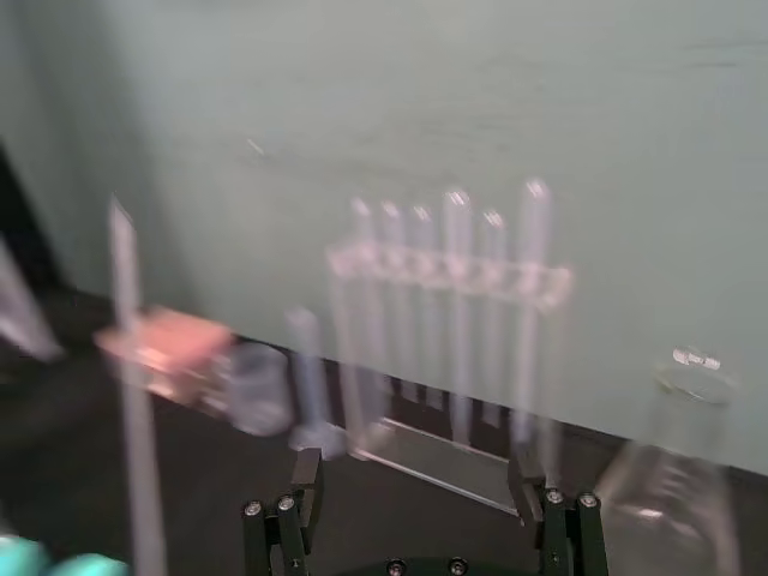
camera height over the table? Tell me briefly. It's 308 mm up.
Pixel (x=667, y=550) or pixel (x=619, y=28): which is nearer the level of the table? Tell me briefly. Pixel (x=667, y=550) is lower.
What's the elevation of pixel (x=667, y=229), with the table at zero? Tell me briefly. It's 104 mm up.
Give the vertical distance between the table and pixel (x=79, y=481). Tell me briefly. It's 0 mm up.
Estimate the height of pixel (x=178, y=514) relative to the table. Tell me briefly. It's 0 mm up.
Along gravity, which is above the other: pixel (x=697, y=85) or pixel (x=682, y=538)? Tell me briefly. It's pixel (x=697, y=85).
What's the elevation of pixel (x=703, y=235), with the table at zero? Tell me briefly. Its height is 101 mm.
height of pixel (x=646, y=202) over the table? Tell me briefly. It's 135 mm up.
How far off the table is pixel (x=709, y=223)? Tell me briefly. Its height is 116 mm.
